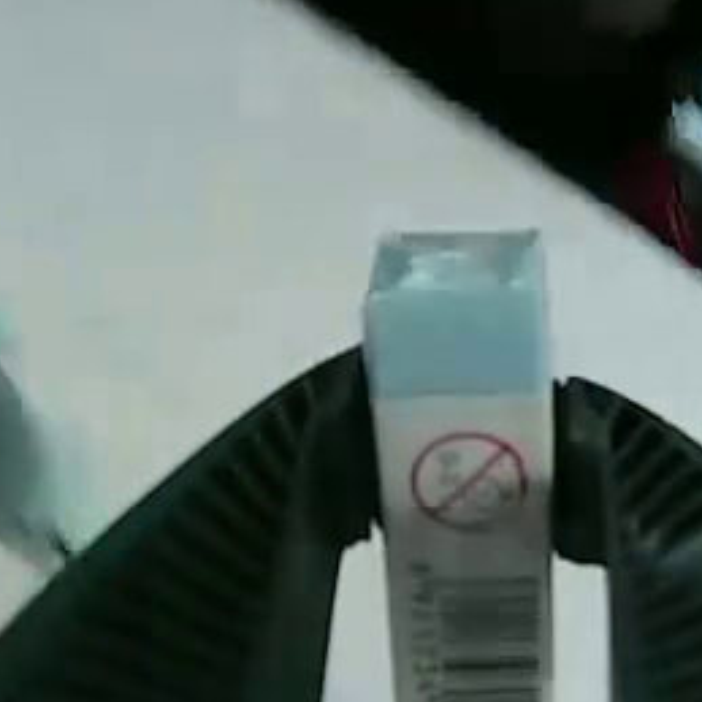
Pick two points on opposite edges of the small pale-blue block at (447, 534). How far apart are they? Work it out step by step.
True size ≈ 1.8 cm
Edges: (383, 539), (551, 528)
Apparent size = √((551 − 383)² + (539 − 528)²) = 168 px
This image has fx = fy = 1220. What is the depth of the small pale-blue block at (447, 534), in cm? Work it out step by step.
Depth = focal length × true size ÷ apparent size = 1220 × 1.8 ÷ 168 = 13.1 cm
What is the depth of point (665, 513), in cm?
10.9
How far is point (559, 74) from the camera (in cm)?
75.3
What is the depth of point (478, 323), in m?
0.12
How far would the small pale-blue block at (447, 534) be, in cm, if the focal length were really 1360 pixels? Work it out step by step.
Depth = focal length × true size ÷ apparent size = 1360 × 1.8 ÷ 168 = 14.6 cm
